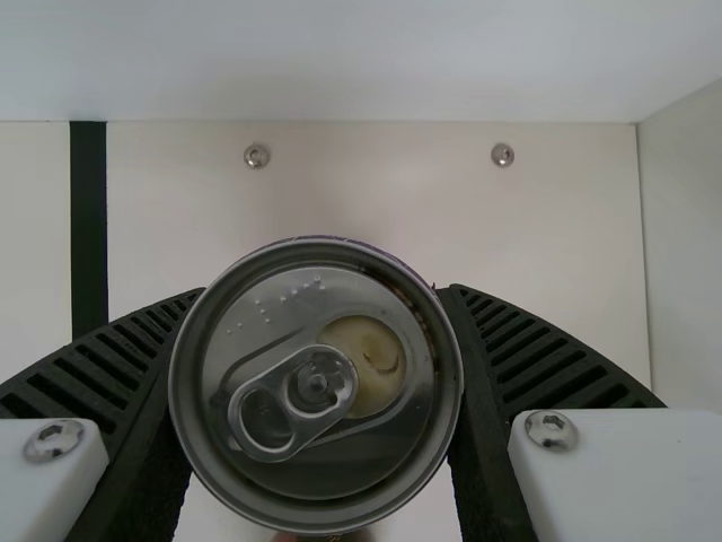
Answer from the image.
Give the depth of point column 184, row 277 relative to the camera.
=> Approximately 235 millimetres
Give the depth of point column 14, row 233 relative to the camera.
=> Approximately 229 millimetres
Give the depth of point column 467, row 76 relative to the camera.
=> Approximately 201 millimetres
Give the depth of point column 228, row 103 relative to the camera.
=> Approximately 221 millimetres
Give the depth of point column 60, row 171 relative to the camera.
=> Approximately 232 millimetres
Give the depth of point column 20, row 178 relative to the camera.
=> Approximately 230 millimetres
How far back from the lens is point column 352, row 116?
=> Approximately 242 millimetres
